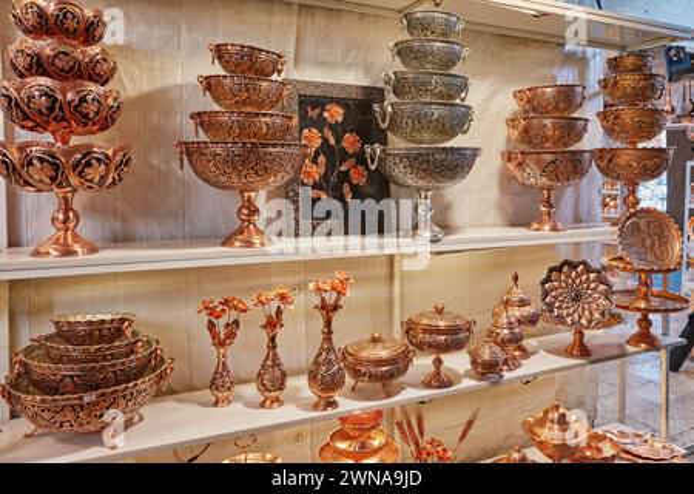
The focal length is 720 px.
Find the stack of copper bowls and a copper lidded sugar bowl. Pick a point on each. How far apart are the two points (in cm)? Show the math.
Stack of copper bowls: pixel (245, 133), depth ~ 162.6 cm
Copper lidded sugar bowl: pixel (438, 338), depth ~ 187.9 cm
Offset across the image ~ 68.5 cm
Depth offset = 187.9 - 162.6 = 25.3 cm
Distance = sqrt(offset across the image**2 + depth offset**2) = sqrt(68.5**2 + 25.3**2) = 73.0 cm
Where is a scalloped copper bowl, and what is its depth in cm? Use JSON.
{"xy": [244, 162], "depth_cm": 161.6}
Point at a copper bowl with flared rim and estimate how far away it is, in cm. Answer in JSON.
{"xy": [244, 125], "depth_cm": 161.9}
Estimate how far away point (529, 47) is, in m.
2.346
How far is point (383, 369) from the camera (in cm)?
178.6
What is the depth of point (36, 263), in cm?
145.1
